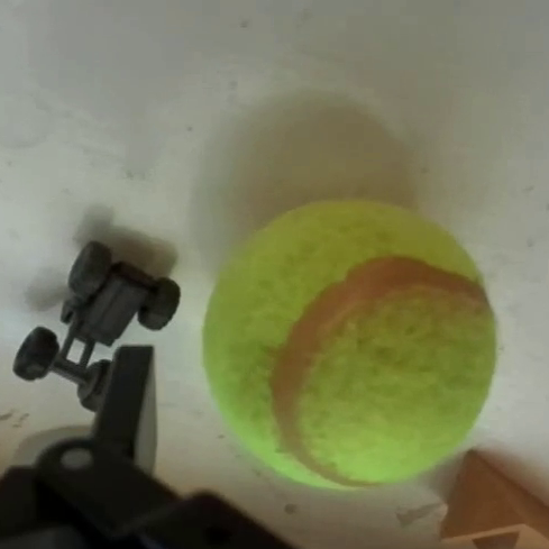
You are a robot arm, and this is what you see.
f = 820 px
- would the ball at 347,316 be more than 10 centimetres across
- no
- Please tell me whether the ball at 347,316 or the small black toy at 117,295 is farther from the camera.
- the small black toy
